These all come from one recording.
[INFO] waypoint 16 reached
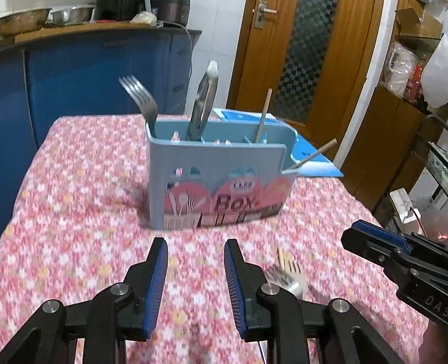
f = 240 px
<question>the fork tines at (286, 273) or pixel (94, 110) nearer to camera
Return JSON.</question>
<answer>{"estimate": "fork tines at (286, 273)"}</answer>
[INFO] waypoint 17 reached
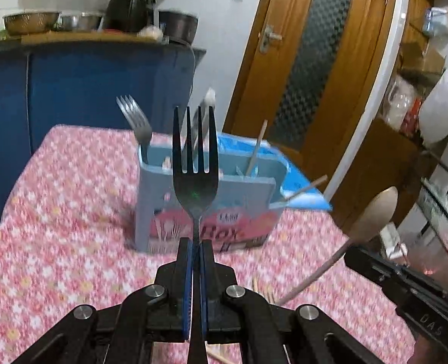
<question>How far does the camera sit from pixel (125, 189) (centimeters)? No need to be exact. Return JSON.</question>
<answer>{"estimate_cm": 34}</answer>
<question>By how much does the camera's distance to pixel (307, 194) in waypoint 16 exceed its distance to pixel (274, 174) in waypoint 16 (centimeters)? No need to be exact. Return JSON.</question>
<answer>{"estimate_cm": 13}</answer>
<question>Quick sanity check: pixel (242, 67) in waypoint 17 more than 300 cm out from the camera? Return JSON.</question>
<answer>{"estimate": false}</answer>
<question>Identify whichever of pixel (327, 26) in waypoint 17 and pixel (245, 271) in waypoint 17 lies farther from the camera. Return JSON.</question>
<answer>{"estimate": "pixel (327, 26) in waypoint 17"}</answer>
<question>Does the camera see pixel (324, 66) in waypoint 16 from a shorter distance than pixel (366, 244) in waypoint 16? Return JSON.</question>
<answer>{"estimate": false}</answer>
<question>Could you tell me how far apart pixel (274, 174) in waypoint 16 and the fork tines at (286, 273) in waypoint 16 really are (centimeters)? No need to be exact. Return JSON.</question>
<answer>{"estimate_cm": 12}</answer>
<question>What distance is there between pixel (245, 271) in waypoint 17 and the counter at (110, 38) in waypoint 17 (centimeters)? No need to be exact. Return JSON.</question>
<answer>{"estimate_cm": 72}</answer>
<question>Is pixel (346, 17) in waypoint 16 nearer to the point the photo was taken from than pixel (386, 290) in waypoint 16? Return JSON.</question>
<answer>{"estimate": false}</answer>
